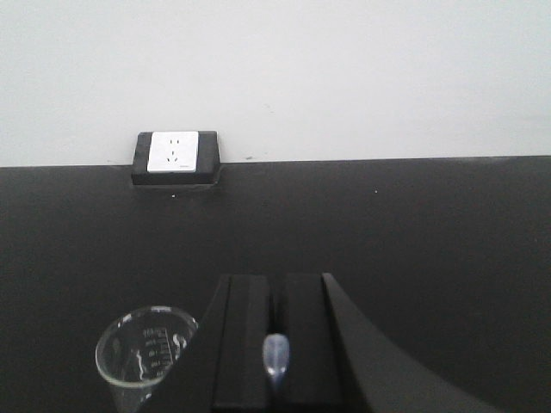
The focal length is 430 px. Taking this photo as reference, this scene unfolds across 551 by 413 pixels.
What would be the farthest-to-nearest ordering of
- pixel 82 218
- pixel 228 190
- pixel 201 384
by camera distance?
pixel 228 190 > pixel 82 218 > pixel 201 384

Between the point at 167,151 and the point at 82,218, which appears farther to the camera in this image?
the point at 167,151

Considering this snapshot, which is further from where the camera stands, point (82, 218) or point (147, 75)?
point (147, 75)

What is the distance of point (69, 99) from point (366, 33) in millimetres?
528

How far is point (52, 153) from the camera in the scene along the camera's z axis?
2.685ft

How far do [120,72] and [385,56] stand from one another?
452 millimetres

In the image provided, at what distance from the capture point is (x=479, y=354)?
414mm

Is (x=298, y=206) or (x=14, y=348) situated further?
(x=298, y=206)

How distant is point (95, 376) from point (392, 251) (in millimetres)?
371

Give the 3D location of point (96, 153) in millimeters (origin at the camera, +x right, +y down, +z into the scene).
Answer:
(-339, -75, 816)

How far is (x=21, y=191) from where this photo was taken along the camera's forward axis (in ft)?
2.443

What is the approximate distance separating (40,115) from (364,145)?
1.961 feet

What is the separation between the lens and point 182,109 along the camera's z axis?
0.770 m

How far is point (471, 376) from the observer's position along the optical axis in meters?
0.394

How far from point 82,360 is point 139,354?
103mm

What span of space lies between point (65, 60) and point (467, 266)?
0.703 m

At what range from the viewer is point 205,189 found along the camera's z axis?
0.730 metres

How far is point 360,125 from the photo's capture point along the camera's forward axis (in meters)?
0.777

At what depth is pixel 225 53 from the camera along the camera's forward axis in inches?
28.36

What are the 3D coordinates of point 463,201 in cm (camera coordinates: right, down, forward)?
(29.4, 1.4, 66.5)

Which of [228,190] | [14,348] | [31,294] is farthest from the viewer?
[228,190]

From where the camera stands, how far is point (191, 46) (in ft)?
2.349

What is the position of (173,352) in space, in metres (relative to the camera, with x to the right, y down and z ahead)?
(-0.089, 0.141, 0.377)
